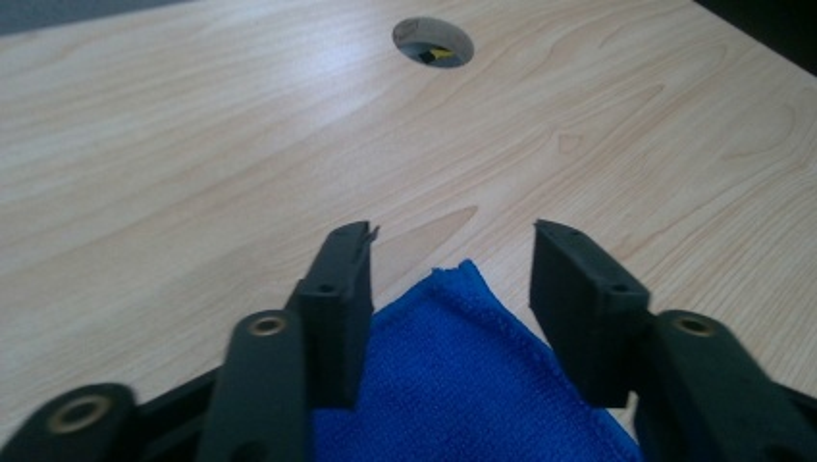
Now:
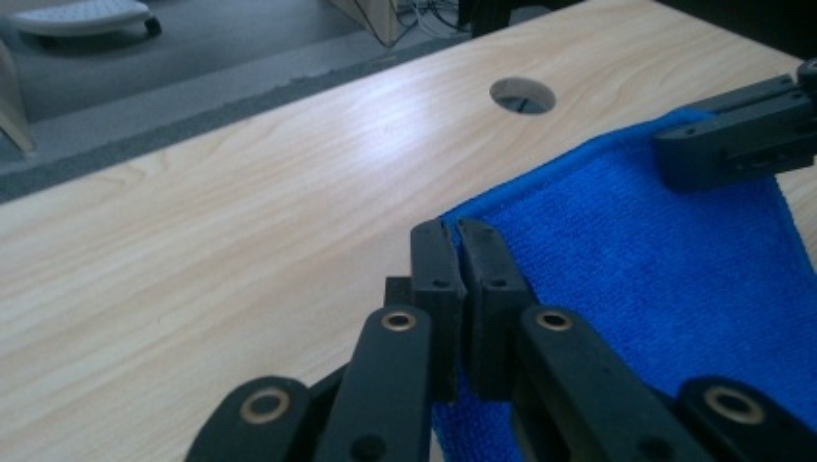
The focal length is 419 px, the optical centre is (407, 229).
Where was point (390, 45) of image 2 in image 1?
out of view
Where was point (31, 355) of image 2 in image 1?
out of view
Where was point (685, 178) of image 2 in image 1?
moved
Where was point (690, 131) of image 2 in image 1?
moved
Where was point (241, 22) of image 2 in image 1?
out of view
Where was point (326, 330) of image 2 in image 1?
[68, 371]
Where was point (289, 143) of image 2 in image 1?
[90, 76]
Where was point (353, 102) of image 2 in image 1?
[202, 28]
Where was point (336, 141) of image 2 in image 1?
[162, 79]
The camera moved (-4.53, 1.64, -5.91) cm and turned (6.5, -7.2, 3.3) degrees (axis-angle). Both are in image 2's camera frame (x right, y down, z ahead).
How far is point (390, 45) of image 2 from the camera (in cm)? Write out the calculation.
In image 1: out of view, so can't triangulate
Depth by eye ≈ 149.4 cm
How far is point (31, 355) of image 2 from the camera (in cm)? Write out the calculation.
In image 1: out of view, so can't triangulate
Depth by eye ≈ 17.5 cm
